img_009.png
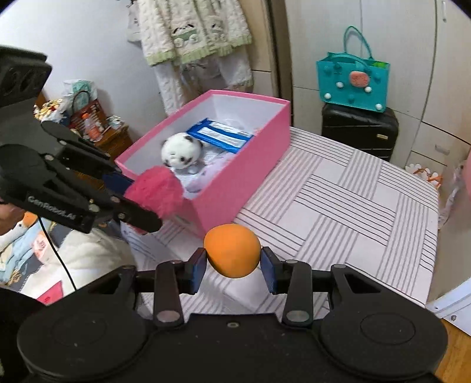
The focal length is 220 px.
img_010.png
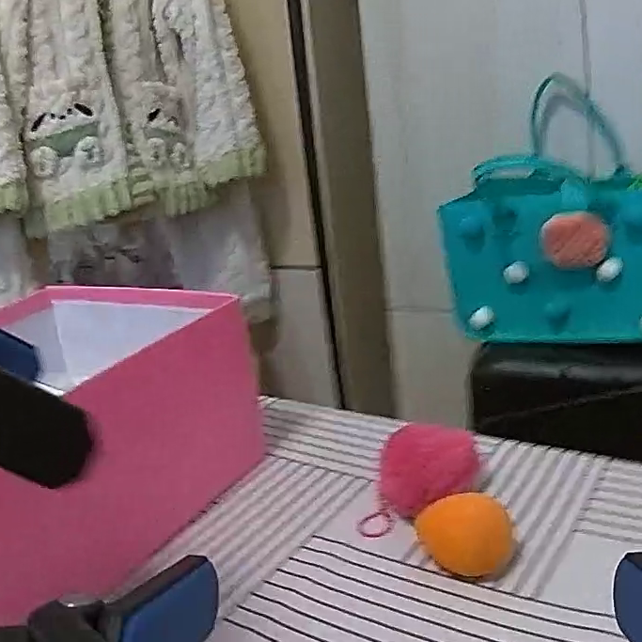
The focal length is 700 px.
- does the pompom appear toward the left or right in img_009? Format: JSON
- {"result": "left"}
